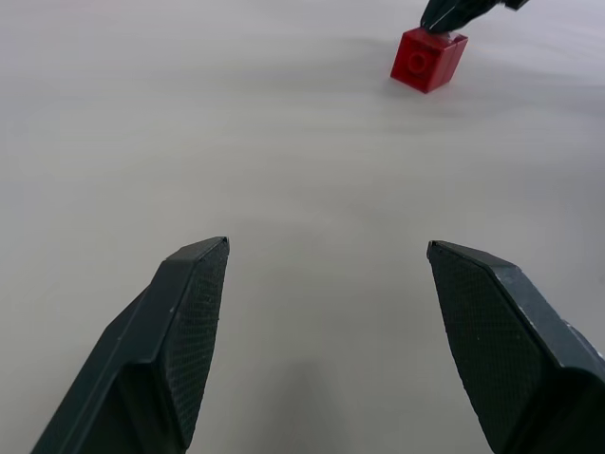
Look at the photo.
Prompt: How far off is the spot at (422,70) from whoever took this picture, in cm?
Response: Around 24.6 cm

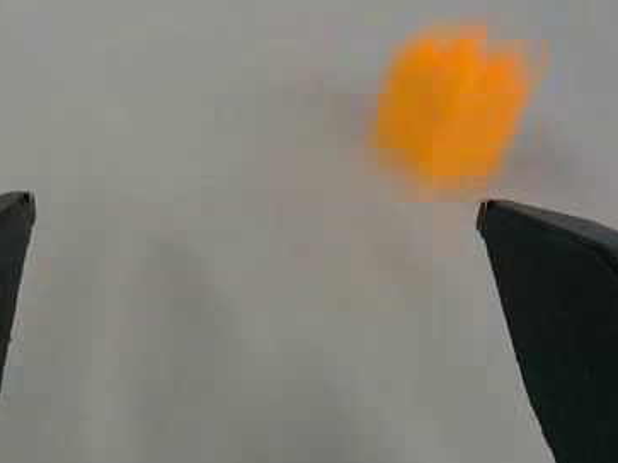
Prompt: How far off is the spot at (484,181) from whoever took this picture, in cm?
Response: Around 23.3 cm

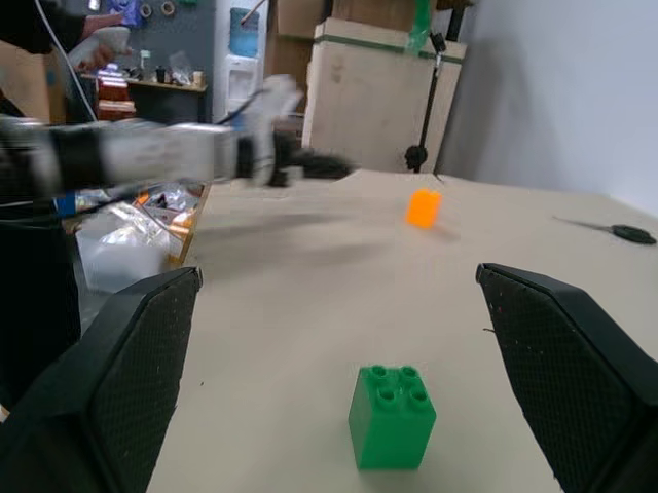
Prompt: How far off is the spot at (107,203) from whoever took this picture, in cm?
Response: Around 38.8 cm

